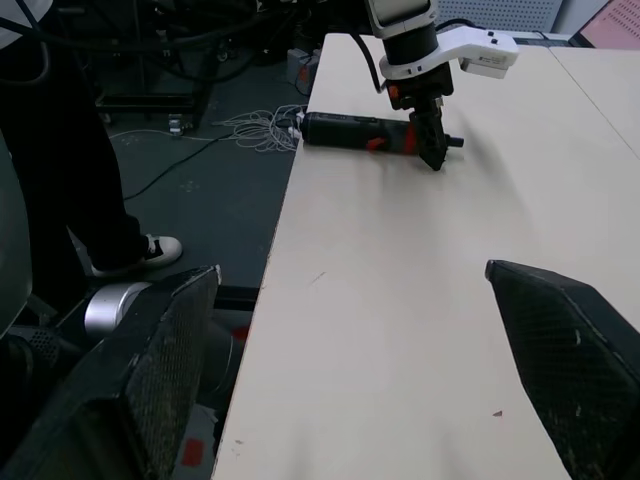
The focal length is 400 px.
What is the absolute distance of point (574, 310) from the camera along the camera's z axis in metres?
0.07

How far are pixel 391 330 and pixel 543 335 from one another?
8.16 inches

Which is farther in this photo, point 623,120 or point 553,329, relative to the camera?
point 623,120

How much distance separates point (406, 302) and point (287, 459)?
138mm

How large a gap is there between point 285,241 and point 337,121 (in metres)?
0.17

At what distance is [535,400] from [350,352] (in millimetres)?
194

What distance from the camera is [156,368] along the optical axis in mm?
64

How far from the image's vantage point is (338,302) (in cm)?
29.7

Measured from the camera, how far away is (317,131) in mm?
438

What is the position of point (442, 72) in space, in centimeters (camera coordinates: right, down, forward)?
(11.7, -16.2, 36.9)

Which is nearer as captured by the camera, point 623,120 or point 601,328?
point 601,328

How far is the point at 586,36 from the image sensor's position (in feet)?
3.43

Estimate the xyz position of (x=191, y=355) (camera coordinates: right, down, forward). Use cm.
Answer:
(-2.6, 2.3, 8.0)

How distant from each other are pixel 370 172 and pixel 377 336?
19.6 centimetres

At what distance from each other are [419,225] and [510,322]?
27.2 centimetres

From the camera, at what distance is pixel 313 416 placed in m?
0.24

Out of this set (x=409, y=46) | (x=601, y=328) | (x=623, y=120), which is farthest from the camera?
(x=623, y=120)

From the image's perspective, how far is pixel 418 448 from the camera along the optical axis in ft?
0.74

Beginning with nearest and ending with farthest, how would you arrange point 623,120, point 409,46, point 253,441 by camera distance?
1. point 253,441
2. point 409,46
3. point 623,120

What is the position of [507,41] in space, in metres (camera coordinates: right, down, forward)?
(0.173, -0.185, 0.356)

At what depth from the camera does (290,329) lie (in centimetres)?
28.0

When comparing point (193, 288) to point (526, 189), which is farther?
point (526, 189)

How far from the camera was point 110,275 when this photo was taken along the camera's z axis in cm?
120.2
